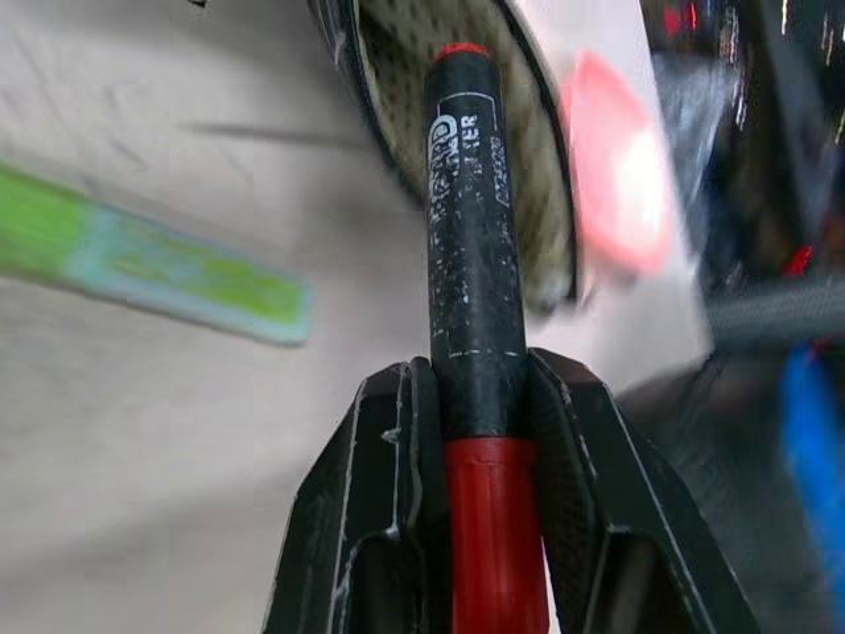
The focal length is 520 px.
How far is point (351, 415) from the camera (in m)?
0.07
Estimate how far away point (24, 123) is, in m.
0.15
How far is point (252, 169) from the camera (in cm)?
19.9
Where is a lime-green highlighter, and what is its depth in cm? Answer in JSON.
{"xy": [69, 241], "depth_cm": 14.8}
